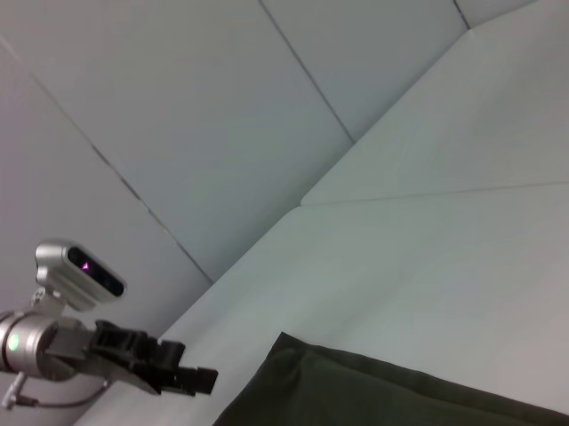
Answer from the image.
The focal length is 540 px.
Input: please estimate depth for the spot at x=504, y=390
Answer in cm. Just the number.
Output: 37.4
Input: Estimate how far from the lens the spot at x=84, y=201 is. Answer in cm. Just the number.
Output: 89.9
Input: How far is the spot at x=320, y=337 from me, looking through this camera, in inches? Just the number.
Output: 22.7
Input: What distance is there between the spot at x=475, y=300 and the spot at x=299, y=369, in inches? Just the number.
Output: 6.5
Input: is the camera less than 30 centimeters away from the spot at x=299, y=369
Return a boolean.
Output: false
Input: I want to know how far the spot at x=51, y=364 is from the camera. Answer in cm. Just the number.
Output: 46.7
